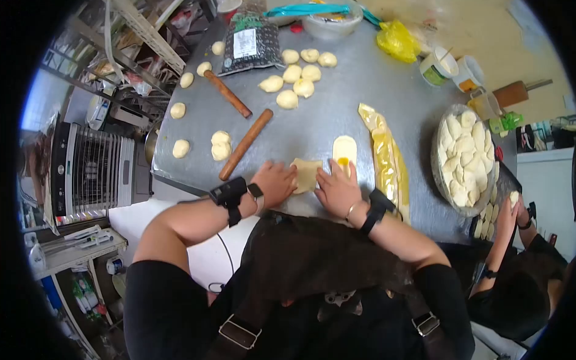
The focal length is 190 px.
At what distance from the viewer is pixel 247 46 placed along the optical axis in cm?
43.9

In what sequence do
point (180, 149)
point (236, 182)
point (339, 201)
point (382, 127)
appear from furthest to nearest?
point (180, 149), point (382, 127), point (339, 201), point (236, 182)

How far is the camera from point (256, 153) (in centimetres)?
52.0

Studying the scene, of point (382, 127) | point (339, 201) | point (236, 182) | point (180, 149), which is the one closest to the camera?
point (236, 182)

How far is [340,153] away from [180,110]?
1.679 ft

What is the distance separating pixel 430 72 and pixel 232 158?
2.398 ft

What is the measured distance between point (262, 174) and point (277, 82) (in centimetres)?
27.9

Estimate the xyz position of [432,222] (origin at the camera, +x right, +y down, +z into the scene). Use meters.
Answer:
(0.486, 0.146, 0.490)

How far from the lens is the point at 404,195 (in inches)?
18.11

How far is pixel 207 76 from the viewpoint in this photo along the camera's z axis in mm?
504

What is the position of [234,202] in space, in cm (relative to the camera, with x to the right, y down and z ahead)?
(-10.2, 4.2, 34.6)

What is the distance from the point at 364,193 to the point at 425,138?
0.290m

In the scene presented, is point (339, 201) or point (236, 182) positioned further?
point (339, 201)

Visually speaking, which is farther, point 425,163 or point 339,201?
point 425,163

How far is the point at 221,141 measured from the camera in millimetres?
496

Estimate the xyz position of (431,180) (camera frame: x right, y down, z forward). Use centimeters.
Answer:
(46.8, 0.3, 48.8)

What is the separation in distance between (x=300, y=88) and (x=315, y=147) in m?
0.176

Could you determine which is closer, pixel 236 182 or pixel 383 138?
pixel 236 182

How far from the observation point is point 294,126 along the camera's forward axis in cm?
51.8

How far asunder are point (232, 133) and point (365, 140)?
38.5 cm

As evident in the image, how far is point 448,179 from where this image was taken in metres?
0.483

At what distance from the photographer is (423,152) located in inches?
19.36

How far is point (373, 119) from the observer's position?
48.0cm
